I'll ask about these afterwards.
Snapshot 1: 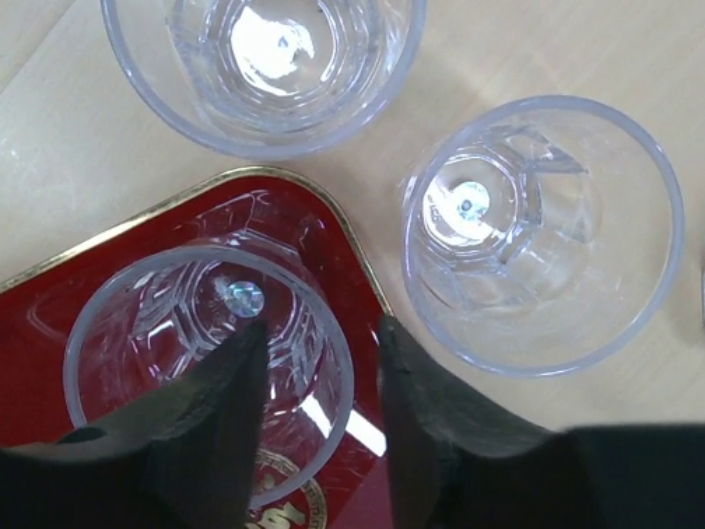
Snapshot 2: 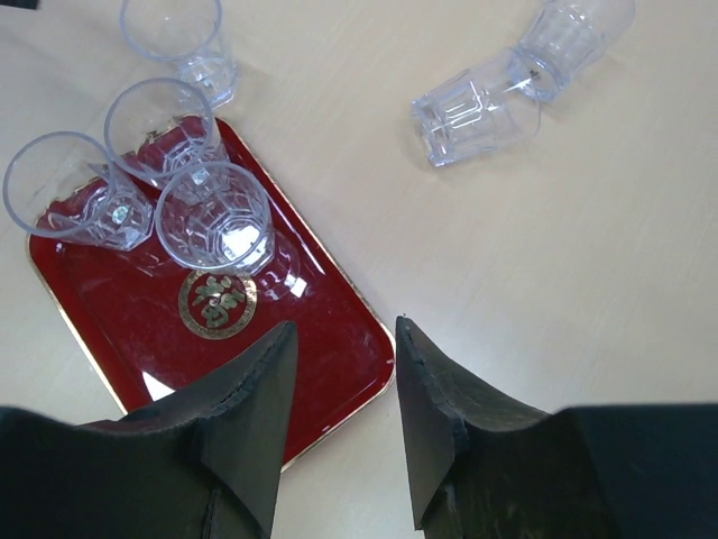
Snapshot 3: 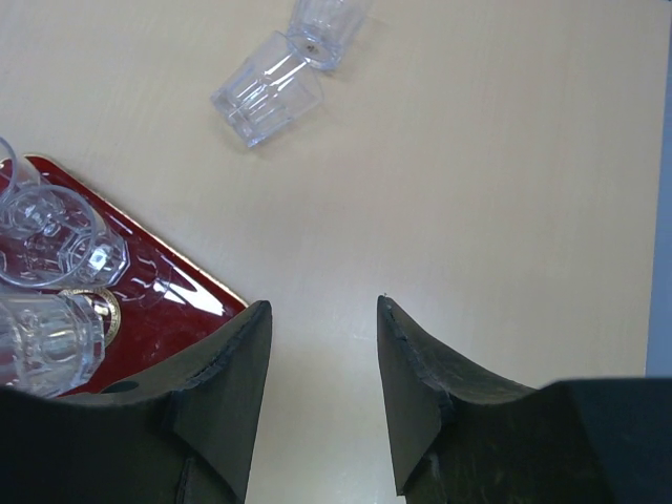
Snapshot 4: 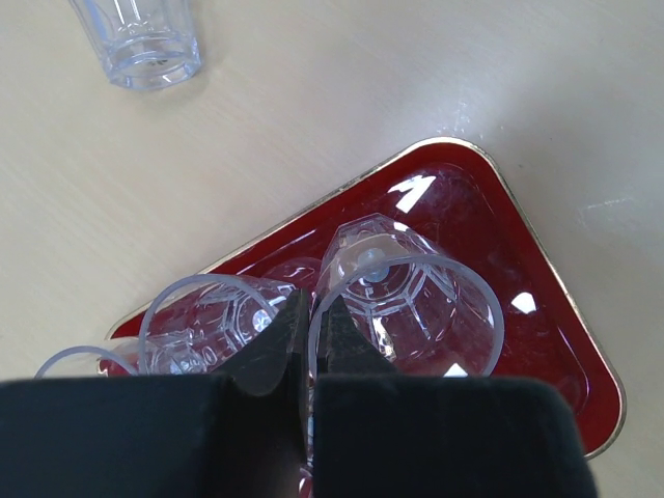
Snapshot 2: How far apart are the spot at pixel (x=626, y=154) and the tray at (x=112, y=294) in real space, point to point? 39.2 centimetres
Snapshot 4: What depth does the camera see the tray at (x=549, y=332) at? 19.9 centimetres
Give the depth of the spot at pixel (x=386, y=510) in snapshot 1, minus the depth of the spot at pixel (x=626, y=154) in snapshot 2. -12.1 centimetres
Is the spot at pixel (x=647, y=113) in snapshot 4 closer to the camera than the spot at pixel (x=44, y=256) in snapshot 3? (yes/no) Yes
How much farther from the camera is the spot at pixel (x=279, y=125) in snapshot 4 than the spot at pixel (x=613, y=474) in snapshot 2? 19.3 centimetres
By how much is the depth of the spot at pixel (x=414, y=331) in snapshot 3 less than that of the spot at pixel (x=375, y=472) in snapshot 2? 18.4 centimetres
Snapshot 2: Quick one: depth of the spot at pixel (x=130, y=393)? 29.2 centimetres
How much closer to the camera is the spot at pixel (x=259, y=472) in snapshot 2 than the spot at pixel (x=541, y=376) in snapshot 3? 22.7 centimetres
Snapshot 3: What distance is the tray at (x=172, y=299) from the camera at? 30.9 centimetres
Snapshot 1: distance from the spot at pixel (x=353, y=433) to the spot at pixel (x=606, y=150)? 13.4 centimetres
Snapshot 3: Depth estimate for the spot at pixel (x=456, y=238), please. 34.0 centimetres
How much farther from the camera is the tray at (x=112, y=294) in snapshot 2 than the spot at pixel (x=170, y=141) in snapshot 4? 7.3 centimetres
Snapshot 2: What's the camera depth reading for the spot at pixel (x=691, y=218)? 32.6 centimetres
